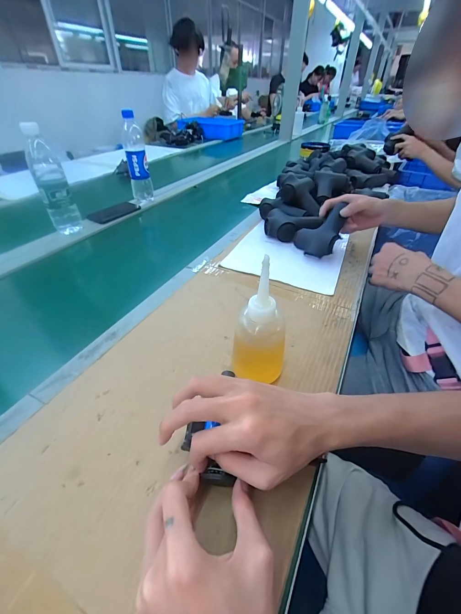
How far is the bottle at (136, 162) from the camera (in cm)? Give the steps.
Edge pixels: (126, 108), (146, 202)
Actual size: about 27.9 cm
Size in pixels = sqrt((146 - 126)^2 + (202 - 108)^2) = 96 px
Focal length: about 270 px
Depth = focal length * actual size / size in pixels = 270 * 27.9 / 96 = 78.5 cm
